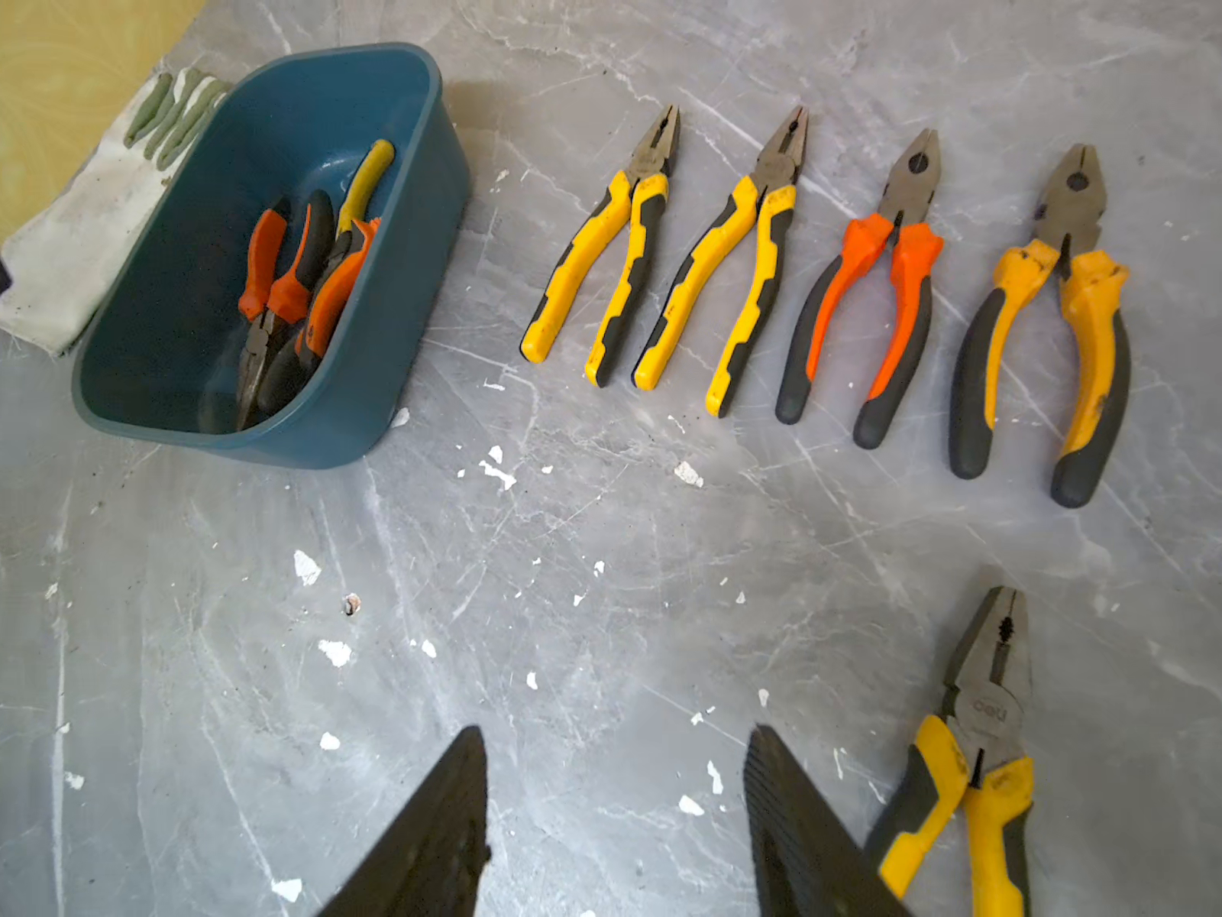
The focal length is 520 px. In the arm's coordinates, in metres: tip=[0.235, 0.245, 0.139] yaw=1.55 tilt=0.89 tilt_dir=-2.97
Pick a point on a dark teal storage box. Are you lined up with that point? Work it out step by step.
Dark teal storage box: at (291, 135)
Spot straight below the gripper: (679, 723)
Error right in the picture ≈ -0.237 m
Error up in the picture ≈ 0.329 m
Picture right, in the arm's axes = (cos(yaw), sin(yaw)) = (cos(1.55), sin(1.55)) = (0.021, 1.000)
Picture up, in the arm's axes = (-sin(yaw), cos(yaw)) = (-1.000, 0.021)
Move = error right * picture right + error up * picture up = -0.237 * (0.021, 1.000) + 0.329 * (-1.000, 0.021) = (-0.334, -0.230) m
Target = tip + move = (0.235, 0.245) + (-0.334, -0.230) = (-0.099, 0.015) m
Length of the move = sqrt((-0.334)^2 + (-0.230)^2) = 0.406 m
Lined up (within 0.02 m)? 0.406 >= 0.02, so no
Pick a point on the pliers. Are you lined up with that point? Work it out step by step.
Pliers: at (1074, 199)
Spot straight below the gripper: (679, 723)
Error right in the picture ≈ 0.191 m
Error up in the picture ≈ 0.206 m
Picture right, in the arm's axes = (cos(yaw), sin(yaw)) = (cos(1.55), sin(1.55)) = (0.021, 1.000)
Picture up, in the arm's axes = (-sin(yaw), cos(yaw)) = (-1.000, 0.021)
Move = error right * picture right + error up * picture up = 0.191 * (0.021, 1.000) + 0.206 * (-1.000, 0.021) = (-0.202, 0.195) m
Target = tip + move = (0.235, 0.245) + (-0.202, 0.195) = (0.033, 0.440) m
Length of the move = sqrt((-0.202)^2 + 0.195^2) = 0.281 m
Lined up (within 0.02 m)? 0.281 >= 0.02, so no
